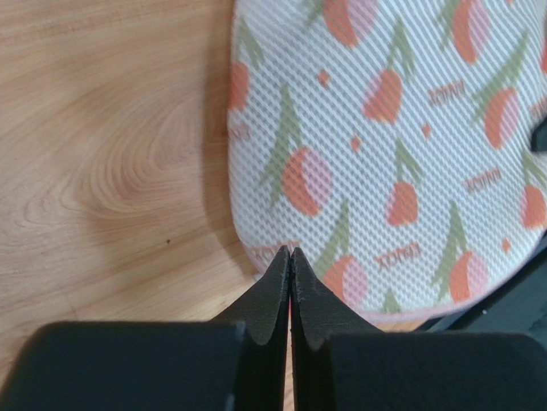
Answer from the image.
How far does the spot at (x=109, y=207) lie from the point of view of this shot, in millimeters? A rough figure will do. 166 mm
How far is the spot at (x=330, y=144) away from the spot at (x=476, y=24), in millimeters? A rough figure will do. 96 mm
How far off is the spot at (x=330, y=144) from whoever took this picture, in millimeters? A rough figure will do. 163 mm
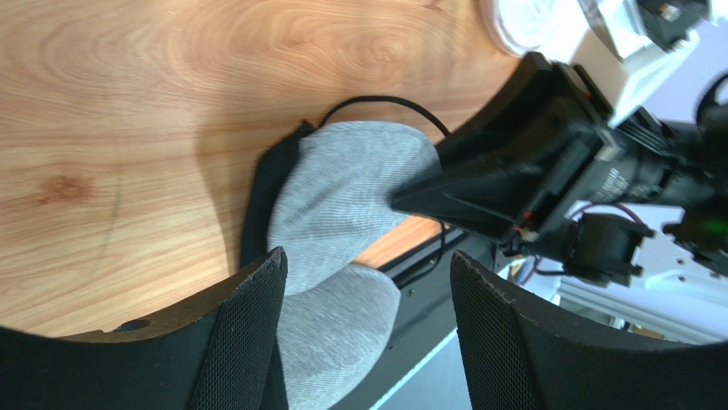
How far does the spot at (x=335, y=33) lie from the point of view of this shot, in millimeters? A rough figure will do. 219 mm
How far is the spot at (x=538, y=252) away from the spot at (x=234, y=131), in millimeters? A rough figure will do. 456 mm
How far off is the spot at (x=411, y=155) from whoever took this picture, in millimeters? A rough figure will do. 224 mm
